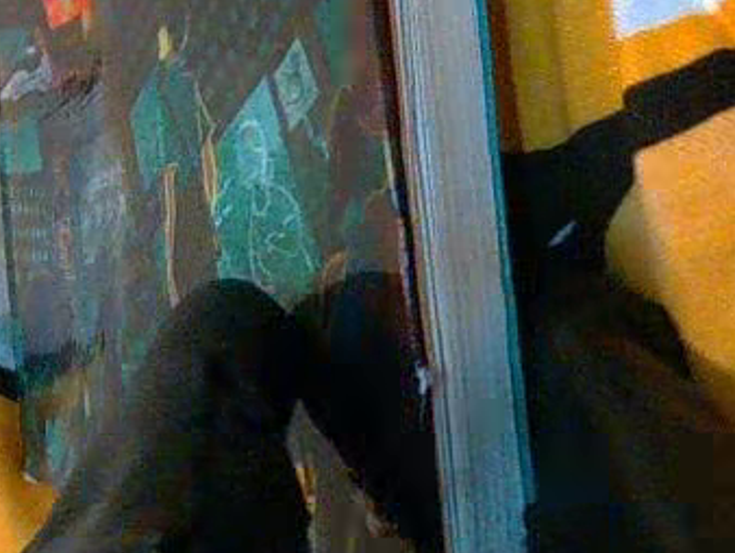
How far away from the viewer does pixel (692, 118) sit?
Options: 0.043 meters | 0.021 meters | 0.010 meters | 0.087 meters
0.087 meters
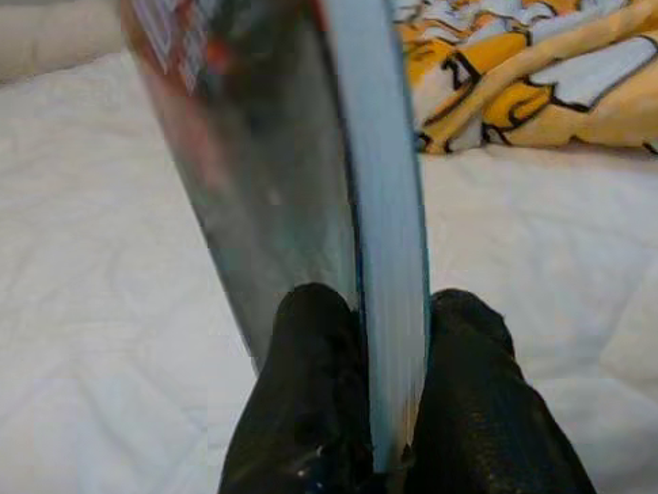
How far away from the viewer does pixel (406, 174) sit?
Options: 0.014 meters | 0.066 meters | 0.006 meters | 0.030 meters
0.066 meters
